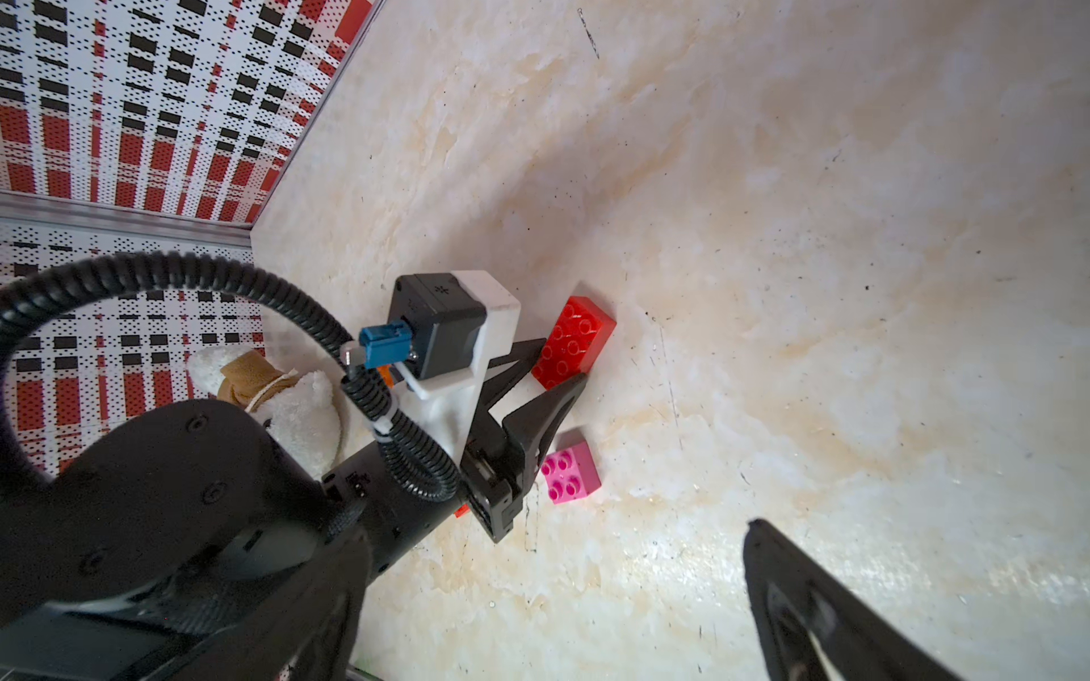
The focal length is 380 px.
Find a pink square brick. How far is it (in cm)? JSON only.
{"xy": [569, 471], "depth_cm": 26.4}
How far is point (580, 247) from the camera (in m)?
0.28
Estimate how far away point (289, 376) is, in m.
0.53
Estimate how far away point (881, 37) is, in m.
0.17
